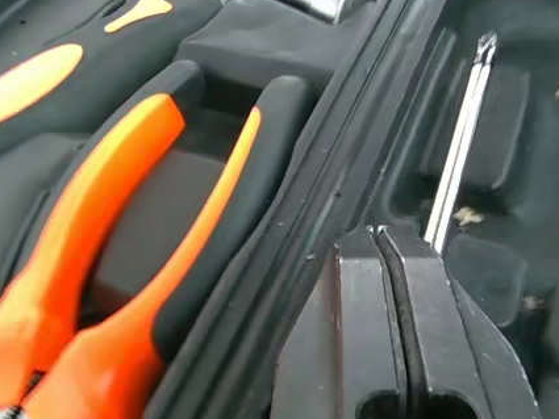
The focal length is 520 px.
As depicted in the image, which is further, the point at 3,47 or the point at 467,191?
the point at 3,47

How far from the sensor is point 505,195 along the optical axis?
124 millimetres

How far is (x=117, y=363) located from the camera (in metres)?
0.105

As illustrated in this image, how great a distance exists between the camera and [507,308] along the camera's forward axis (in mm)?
101

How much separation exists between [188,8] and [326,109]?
6.9 centimetres

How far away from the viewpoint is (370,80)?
13.6 cm

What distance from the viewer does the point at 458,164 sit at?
0.127 meters

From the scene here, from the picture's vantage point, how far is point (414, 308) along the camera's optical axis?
0.216ft

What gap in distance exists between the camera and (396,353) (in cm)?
6.1

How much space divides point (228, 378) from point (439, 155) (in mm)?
76

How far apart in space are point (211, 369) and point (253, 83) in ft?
0.278

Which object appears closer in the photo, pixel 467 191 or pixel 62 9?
pixel 467 191

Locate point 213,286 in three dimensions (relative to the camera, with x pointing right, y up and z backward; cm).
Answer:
(-1.4, -1.7, -11.3)

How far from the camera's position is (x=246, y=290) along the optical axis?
10.8 centimetres

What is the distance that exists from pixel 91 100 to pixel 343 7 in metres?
0.081

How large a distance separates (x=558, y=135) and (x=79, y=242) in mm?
126

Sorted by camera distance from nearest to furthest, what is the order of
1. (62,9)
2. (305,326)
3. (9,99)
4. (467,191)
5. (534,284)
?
(305,326) < (534,284) < (467,191) < (9,99) < (62,9)

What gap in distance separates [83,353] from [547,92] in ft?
0.450

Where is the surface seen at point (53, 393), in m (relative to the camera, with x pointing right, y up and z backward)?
(-0.044, -0.036, -0.104)

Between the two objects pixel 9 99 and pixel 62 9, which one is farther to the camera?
pixel 62 9

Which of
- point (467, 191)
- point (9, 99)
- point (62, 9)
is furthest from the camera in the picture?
point (62, 9)

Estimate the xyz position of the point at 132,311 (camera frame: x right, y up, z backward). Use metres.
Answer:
(-0.030, -0.021, -0.110)

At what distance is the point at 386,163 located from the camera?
0.125 metres
